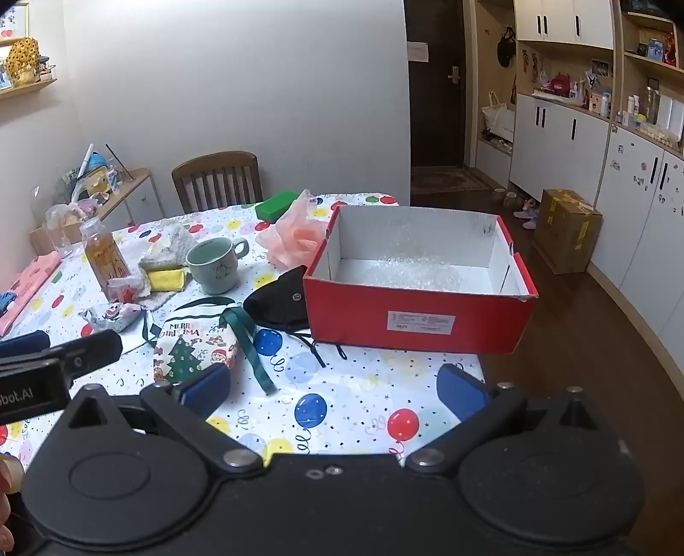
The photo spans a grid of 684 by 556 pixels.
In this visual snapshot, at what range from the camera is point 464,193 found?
2.51m

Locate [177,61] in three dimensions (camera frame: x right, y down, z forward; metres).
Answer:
(-0.701, -1.013, 0.993)

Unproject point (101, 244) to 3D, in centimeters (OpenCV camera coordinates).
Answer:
(-41.8, -8.3, 45.0)

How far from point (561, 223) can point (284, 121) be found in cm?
156.7

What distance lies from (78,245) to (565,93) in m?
3.00

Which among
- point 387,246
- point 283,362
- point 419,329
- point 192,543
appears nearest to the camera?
point 192,543

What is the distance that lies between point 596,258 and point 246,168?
6.650 ft

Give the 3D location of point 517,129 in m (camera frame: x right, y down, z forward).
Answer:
(1.433, -1.285, 1.990)

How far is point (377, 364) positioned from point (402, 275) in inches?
7.19

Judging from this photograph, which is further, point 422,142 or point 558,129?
point 422,142

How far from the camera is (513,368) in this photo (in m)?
1.17

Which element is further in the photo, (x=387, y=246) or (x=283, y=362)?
(x=387, y=246)

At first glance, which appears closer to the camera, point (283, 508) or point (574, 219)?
point (283, 508)

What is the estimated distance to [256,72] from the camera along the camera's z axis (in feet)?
3.61

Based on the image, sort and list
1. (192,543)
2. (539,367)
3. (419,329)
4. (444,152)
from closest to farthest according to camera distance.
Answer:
(192,543)
(419,329)
(539,367)
(444,152)

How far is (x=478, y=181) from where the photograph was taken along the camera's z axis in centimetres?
271.9

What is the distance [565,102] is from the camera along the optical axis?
1.48 m

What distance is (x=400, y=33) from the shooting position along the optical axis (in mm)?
1028

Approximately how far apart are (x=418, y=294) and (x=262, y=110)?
1260 mm

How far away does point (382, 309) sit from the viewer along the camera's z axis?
361mm

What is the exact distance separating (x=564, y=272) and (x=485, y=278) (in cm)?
156.1

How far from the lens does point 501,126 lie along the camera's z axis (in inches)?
91.17

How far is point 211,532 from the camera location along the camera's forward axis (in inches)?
1.40
